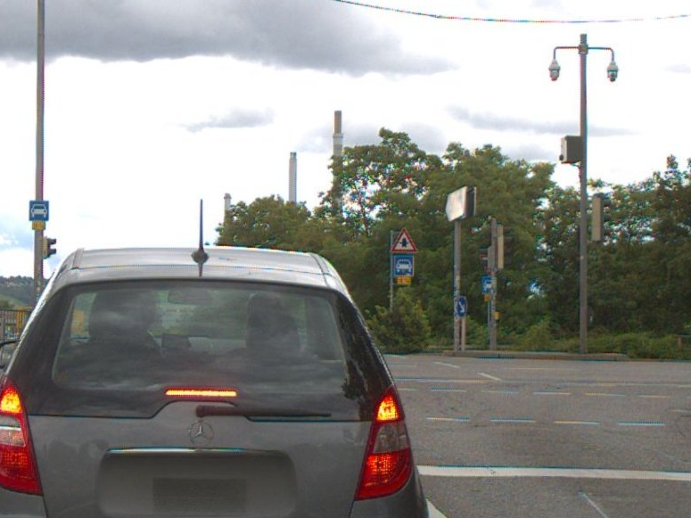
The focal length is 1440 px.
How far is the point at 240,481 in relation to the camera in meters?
5.11

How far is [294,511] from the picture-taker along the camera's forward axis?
16.6 feet

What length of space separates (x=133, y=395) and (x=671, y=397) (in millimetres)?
15583

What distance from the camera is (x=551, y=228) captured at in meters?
55.4

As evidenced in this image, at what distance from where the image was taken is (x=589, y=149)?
30064mm

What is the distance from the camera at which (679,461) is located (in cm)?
1239

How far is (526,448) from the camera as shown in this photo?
12.9 m

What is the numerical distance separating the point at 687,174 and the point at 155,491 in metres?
49.2

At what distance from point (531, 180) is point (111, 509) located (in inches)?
2107

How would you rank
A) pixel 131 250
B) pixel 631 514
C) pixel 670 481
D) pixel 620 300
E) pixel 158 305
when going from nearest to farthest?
pixel 131 250 < pixel 158 305 < pixel 631 514 < pixel 670 481 < pixel 620 300

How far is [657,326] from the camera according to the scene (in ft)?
173

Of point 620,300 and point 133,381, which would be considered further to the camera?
point 620,300

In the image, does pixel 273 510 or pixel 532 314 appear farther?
pixel 532 314

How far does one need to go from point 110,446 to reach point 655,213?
54.5 m

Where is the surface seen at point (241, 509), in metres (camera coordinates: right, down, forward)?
(-0.36, 0.83, 4.99)

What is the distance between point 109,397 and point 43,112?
41.8 metres

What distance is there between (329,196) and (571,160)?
151 feet

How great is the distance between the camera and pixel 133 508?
4.99 metres

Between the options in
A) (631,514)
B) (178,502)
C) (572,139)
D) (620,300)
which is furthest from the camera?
(620,300)

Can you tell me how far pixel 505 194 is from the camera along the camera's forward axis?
5484cm

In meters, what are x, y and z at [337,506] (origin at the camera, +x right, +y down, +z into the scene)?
(-0.03, 0.83, 5.06)

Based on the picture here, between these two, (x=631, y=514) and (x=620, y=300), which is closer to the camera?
(x=631, y=514)

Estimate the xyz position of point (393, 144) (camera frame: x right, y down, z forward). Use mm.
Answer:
(2462, -5669, 75691)
